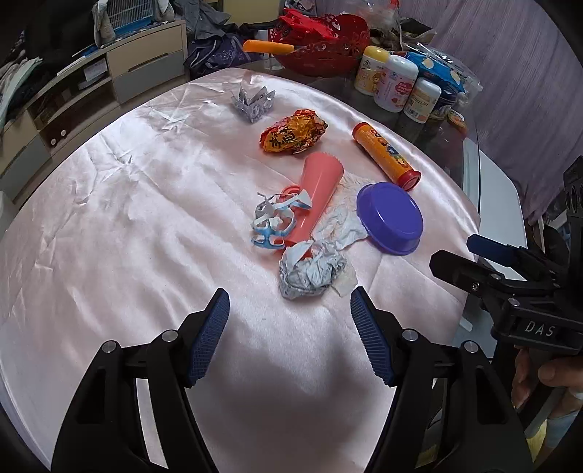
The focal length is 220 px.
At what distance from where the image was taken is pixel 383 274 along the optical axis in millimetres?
172

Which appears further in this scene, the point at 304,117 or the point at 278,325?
the point at 304,117

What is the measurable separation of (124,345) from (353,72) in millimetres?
524

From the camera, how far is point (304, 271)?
12.7 cm

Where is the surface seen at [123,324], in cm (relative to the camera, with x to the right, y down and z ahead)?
(-12.8, 6.8, 12.4)

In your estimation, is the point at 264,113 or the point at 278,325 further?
the point at 264,113

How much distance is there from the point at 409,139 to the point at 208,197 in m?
0.311

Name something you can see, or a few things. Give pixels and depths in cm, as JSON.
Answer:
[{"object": "crumpled silver wrapper ball", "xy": [310, 271], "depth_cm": 12.5}, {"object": "pink satin cloth", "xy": [109, 237], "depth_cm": 15.6}, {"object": "torn blue-white paper scrap", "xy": [273, 222], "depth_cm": 14.5}, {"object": "salmon cone cup", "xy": [317, 197], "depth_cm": 17.3}, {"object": "orange tube", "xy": [386, 156], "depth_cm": 21.6}, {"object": "orange-gold snack wrapper", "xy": [293, 133], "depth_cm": 20.6}]

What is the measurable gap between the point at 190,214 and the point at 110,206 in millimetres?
99

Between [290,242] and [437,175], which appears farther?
[437,175]

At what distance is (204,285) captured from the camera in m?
0.151

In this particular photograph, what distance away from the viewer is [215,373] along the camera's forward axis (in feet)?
0.398

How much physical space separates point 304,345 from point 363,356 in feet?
0.144

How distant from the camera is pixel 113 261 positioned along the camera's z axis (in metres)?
0.146

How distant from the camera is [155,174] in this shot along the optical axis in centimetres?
19.6

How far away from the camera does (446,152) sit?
0.305 meters

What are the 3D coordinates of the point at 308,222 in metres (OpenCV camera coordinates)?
(0.012, -0.009, 0.164)

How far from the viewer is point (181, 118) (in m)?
0.249
